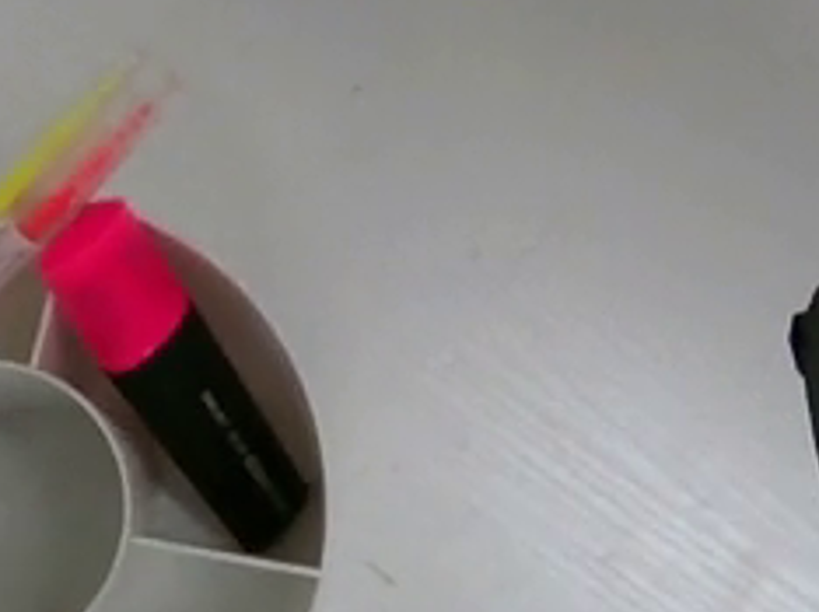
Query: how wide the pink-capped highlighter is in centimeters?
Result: 2.3 cm.
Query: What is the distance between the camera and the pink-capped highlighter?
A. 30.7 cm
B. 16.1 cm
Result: A
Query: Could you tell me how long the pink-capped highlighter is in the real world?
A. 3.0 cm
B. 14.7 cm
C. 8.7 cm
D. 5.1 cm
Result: C
